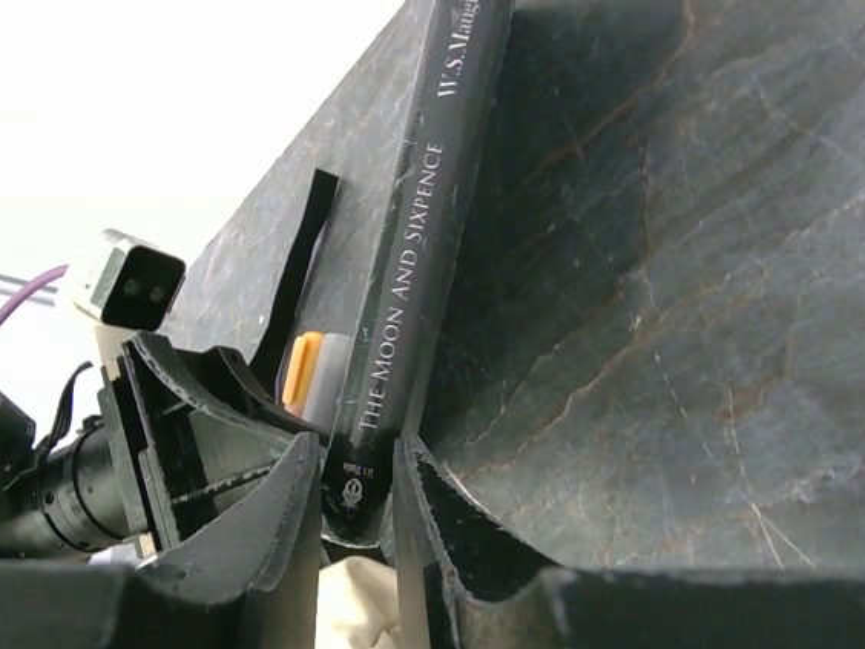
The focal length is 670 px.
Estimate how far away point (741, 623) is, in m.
0.033
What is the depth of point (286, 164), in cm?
53.9
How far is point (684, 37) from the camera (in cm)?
21.0
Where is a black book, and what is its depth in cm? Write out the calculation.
Location: (379, 413)
Endpoints: (376, 258), (452, 276)
Span in pixels = sqrt((452 - 376)^2 + (276 - 258)^2) = 78 px
Physical span ≈ 1.8 cm
Distance from the camera = focal length * physical span / span in pixels = 670 * 1.8 / 78 = 15.5 cm
